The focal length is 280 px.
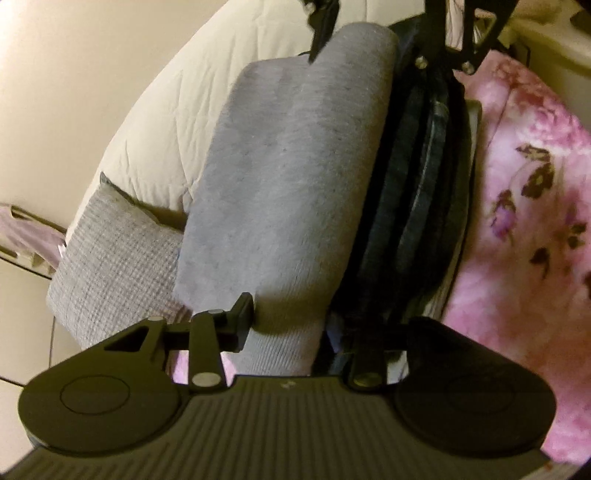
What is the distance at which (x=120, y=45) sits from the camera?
391 mm

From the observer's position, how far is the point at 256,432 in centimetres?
4.6

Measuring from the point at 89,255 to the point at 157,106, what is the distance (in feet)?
1.209

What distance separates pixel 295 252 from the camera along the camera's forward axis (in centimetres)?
11.9

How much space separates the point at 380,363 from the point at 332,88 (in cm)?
11.8

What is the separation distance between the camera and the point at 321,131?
0.390 feet

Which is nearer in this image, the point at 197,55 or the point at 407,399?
the point at 407,399

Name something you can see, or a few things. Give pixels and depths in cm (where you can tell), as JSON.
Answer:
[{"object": "grey sweater", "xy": [295, 166]}, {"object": "pink floral blanket", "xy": [524, 206], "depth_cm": 21.7}, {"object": "cream quilt", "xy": [147, 122], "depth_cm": 47.0}]

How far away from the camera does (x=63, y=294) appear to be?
0.500 m

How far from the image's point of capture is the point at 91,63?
1.312ft

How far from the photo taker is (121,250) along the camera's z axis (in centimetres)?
52.4

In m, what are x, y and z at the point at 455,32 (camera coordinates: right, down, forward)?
(0.264, -0.334, 0.286)

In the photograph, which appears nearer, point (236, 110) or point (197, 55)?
point (236, 110)

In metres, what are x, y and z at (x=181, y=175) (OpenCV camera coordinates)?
(-0.226, -0.135, 0.535)

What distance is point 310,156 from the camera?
120 mm

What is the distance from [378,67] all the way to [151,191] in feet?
1.904

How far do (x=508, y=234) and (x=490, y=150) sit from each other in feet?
0.354

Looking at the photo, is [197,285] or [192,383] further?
[197,285]
